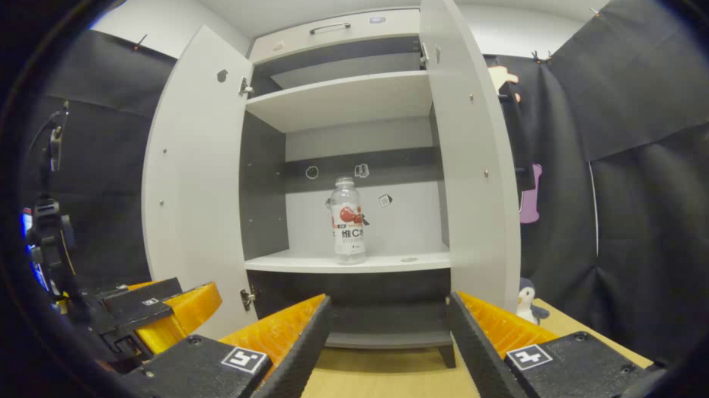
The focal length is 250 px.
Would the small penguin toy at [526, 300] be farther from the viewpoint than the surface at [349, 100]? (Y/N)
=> N.
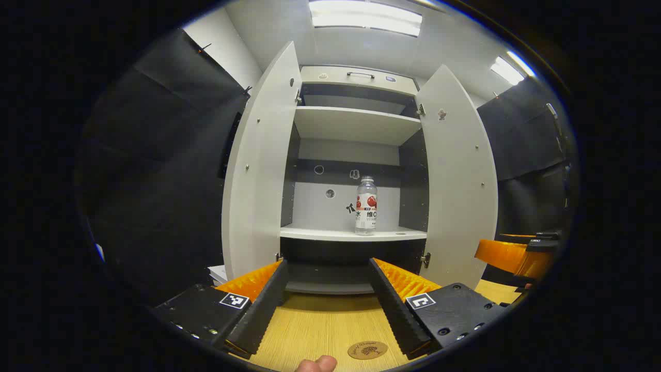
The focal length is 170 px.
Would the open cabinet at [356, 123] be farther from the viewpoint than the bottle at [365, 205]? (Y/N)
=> Y.
